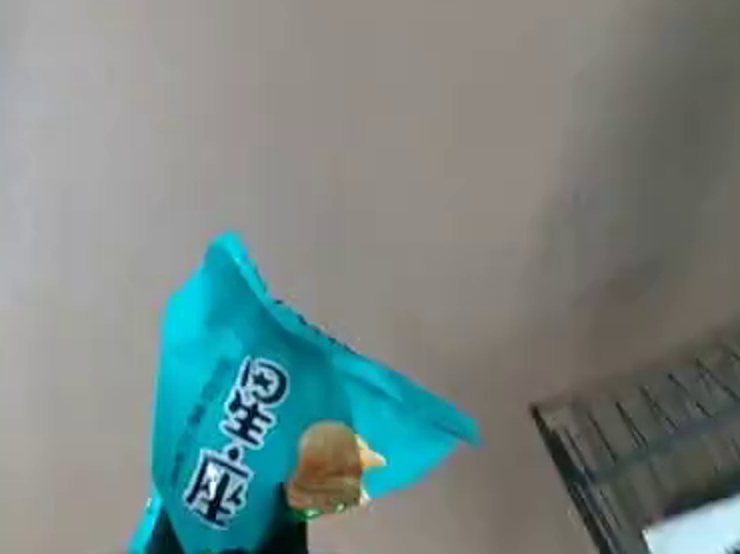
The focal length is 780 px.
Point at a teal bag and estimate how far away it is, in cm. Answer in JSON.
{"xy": [251, 373], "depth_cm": 12.7}
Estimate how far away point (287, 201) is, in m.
0.351
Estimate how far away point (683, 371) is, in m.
0.348
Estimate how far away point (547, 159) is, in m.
0.334
